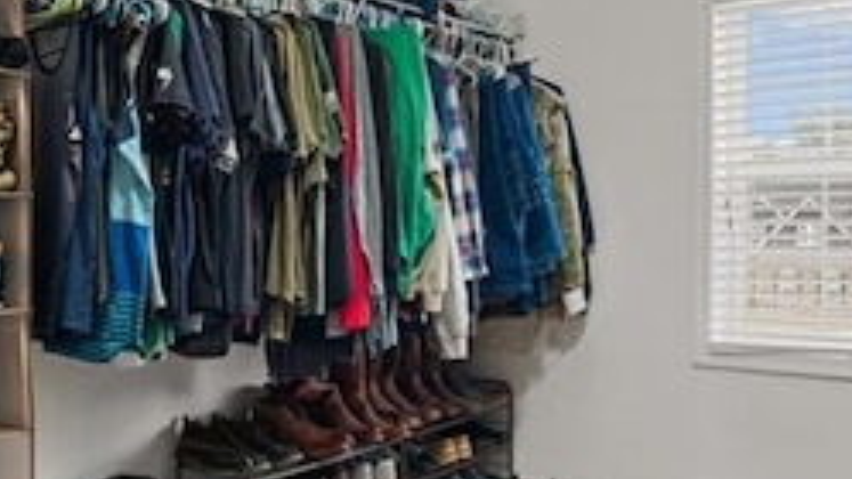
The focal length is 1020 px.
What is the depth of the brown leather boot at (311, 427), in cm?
312.8
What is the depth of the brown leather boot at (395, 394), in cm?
349.4
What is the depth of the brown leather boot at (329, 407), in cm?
325.4
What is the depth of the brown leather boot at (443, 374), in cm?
376.4
